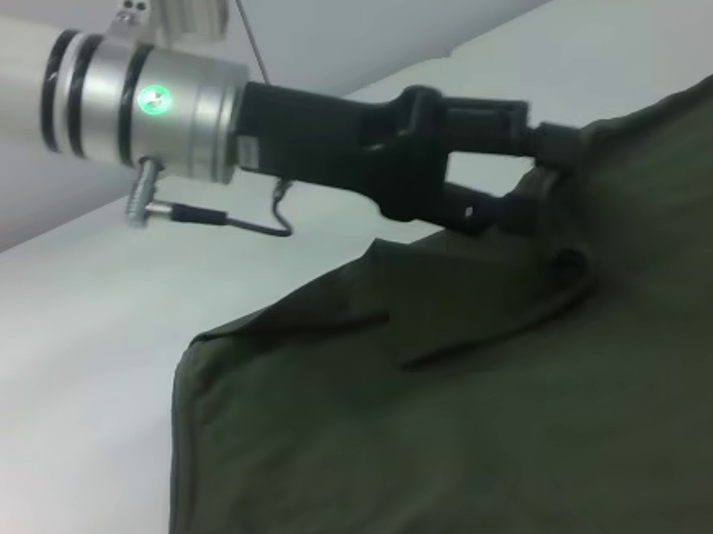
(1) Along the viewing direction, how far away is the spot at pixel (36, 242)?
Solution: The spot at pixel (36, 242) sits about 0.803 m away.
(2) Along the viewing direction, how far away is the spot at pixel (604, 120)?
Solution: The spot at pixel (604, 120) sits about 0.628 m away.
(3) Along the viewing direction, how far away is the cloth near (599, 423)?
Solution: The cloth near (599, 423) sits about 0.383 m away.
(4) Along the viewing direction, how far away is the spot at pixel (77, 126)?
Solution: The spot at pixel (77, 126) sits about 0.429 m away.
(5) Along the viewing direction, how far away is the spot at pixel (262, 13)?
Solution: The spot at pixel (262, 13) sits about 0.860 m away.
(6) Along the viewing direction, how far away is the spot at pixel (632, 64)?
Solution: The spot at pixel (632, 64) sits about 0.728 m away.
